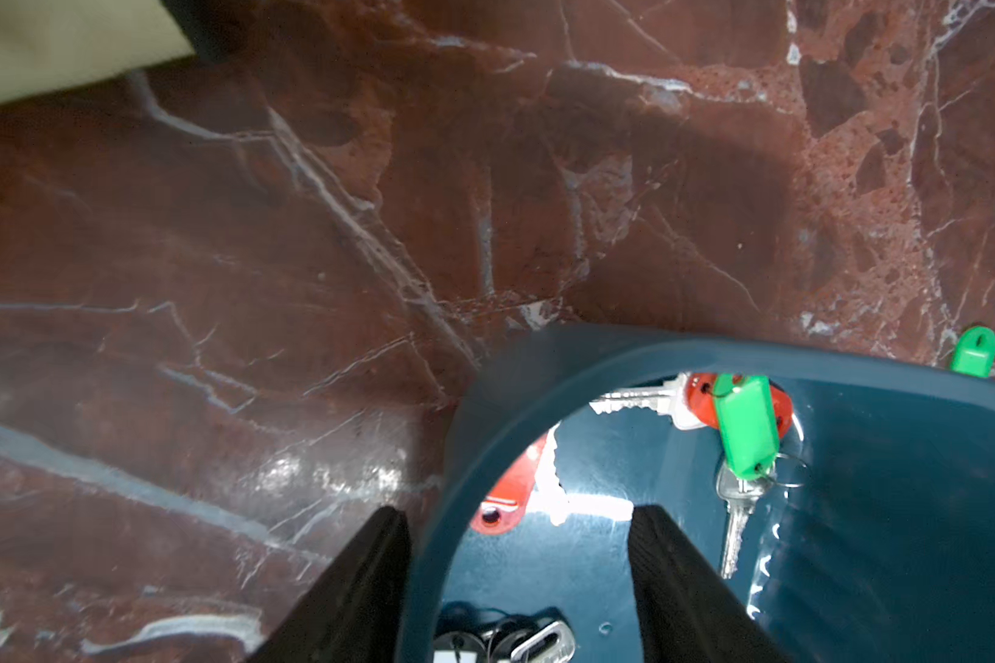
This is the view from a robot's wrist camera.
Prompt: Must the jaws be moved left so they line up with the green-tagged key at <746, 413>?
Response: no

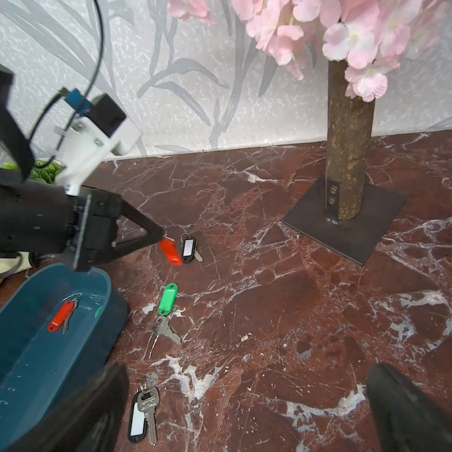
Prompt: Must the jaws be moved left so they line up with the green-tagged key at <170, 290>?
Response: yes

